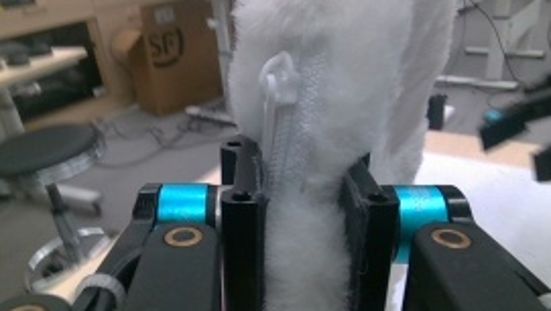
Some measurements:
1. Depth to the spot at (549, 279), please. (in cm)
38.2 centimeters
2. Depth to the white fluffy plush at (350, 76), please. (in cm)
9.8 centimeters
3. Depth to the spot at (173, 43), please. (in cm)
257.2 centimeters
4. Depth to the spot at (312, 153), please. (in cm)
10.1 centimeters
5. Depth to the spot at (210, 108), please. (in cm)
265.9 centimeters
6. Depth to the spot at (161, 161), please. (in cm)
213.3 centimeters
